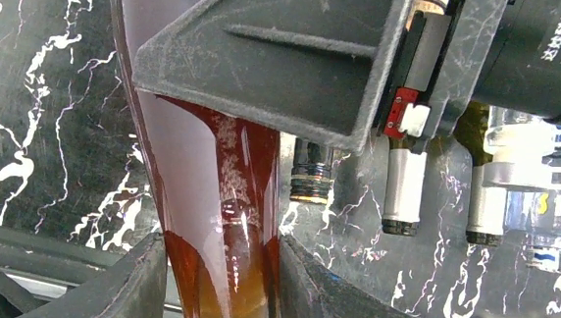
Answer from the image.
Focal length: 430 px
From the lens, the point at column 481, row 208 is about 0.388 metres away.
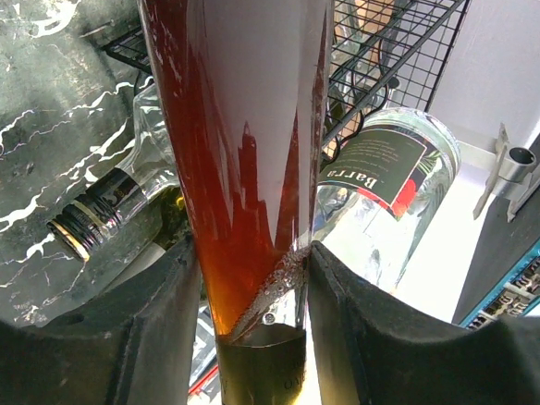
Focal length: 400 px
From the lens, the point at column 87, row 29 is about 0.217 metres away.
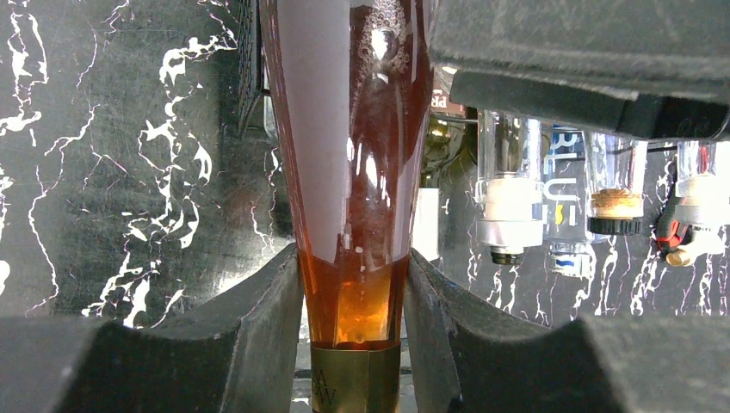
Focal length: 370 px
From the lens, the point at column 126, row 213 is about 0.267 metres away.
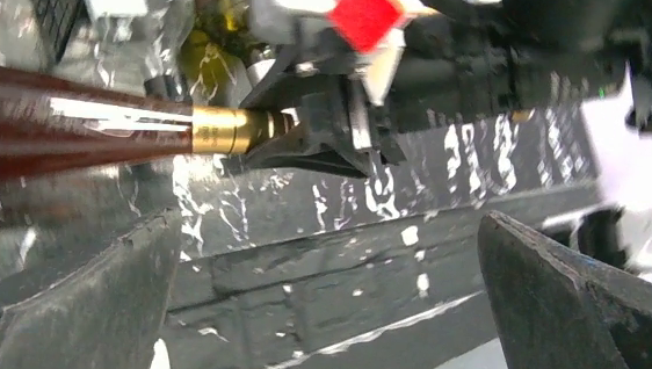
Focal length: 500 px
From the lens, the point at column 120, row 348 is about 0.112 metres away.
